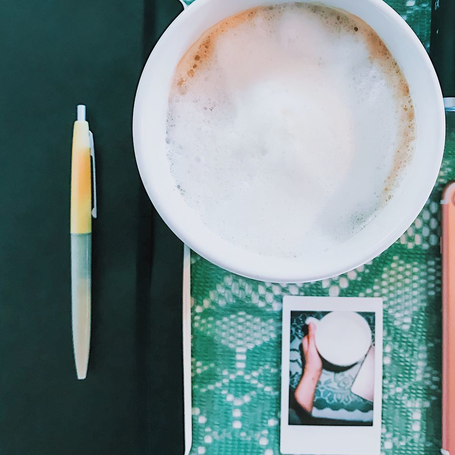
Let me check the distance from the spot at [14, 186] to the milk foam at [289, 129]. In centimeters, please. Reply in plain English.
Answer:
The real-world distance between the spot at [14, 186] and the milk foam at [289, 129] is approximately 14.8 cm.
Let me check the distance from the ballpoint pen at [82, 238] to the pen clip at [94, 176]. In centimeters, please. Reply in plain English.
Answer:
The real-world distance between the ballpoint pen at [82, 238] and the pen clip at [94, 176] is approximately 3.2 cm.
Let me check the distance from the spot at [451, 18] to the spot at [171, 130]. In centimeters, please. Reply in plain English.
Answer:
The real-world distance between the spot at [451, 18] and the spot at [171, 130] is approximately 14.8 cm.
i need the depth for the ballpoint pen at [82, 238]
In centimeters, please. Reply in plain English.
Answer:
The estimated depth of the ballpoint pen at [82, 238] from the camera is 37.1 cm.
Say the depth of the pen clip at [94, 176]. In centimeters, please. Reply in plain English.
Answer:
From where the picture was taken, the pen clip at [94, 176] is about 37.1 cm away.
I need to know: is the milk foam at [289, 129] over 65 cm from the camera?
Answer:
nope
